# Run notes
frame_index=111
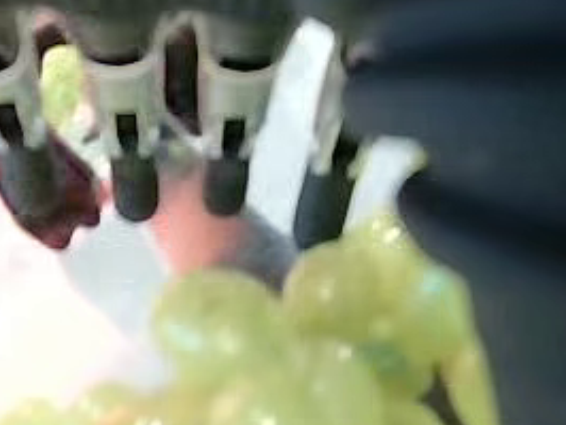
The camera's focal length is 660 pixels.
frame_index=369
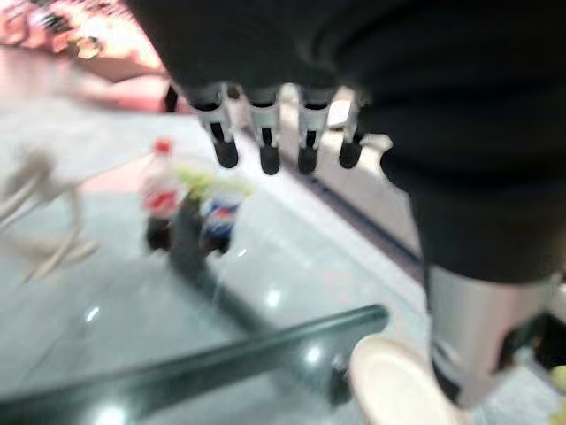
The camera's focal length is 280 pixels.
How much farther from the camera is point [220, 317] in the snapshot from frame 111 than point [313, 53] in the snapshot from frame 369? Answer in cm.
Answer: 4.3
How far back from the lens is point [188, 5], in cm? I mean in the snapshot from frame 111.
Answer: 9.2
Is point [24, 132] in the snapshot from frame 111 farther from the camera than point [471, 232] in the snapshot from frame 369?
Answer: Yep
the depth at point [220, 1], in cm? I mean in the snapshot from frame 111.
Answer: 9.1
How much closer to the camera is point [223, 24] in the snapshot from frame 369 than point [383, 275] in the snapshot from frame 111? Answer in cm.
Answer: 5.0
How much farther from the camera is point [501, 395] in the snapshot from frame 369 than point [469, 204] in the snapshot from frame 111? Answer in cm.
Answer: 92.7
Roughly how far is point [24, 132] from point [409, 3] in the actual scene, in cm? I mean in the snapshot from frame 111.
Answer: 7.9
